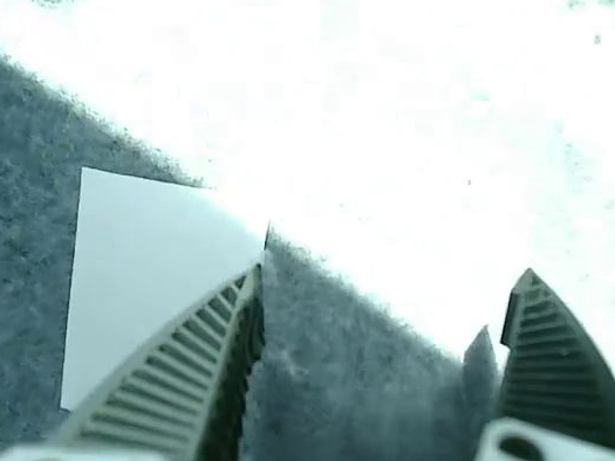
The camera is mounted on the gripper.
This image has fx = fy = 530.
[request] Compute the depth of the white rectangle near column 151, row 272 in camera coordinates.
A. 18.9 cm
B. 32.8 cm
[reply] A.
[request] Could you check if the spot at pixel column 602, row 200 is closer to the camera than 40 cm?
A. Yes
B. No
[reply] A.
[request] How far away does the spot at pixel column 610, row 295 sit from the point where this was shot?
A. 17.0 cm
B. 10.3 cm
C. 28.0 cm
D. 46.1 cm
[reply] A.
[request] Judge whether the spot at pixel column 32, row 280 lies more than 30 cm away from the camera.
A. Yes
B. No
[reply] B.
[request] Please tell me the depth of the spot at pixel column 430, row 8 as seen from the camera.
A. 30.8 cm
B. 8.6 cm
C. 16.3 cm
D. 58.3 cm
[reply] C.
